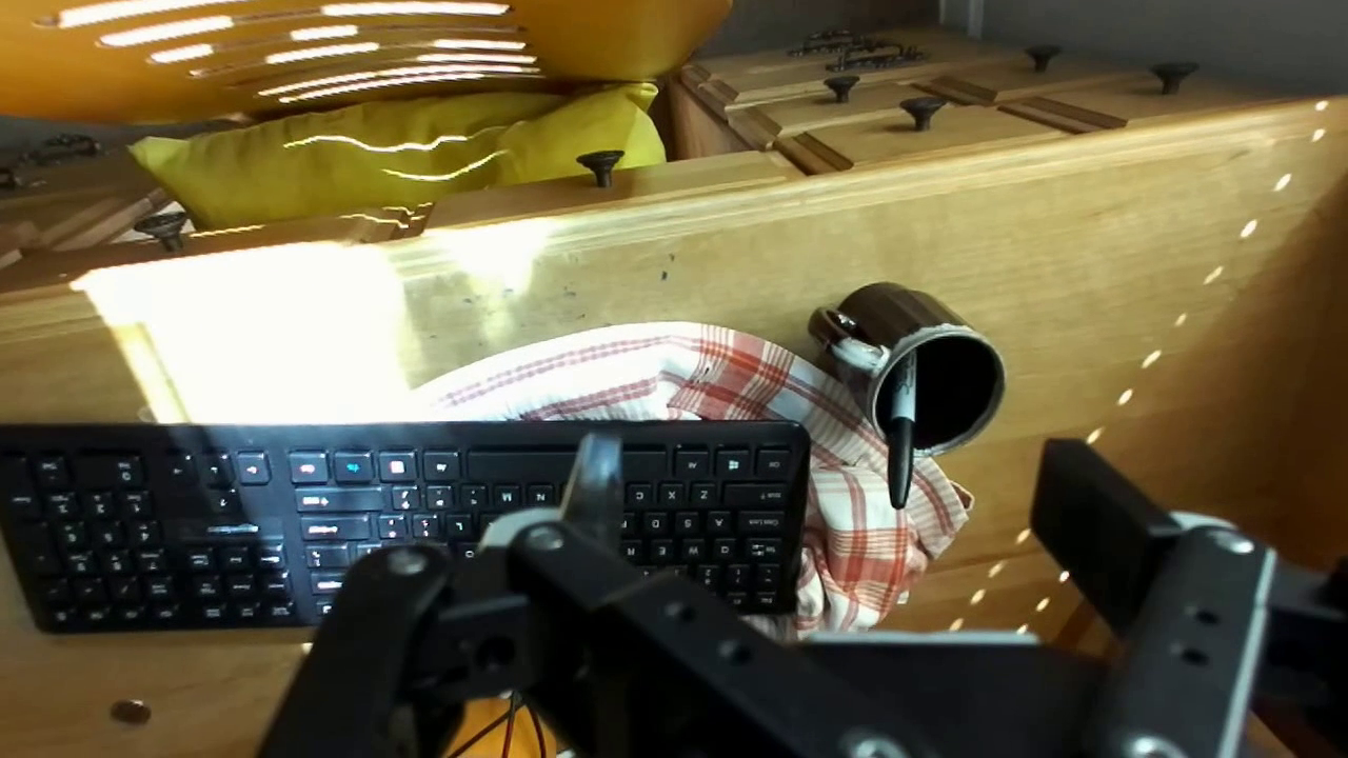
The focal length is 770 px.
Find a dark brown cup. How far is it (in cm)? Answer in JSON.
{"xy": [891, 322], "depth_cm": 40.4}
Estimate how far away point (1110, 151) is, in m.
0.446
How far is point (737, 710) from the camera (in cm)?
7.6
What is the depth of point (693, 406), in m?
0.465
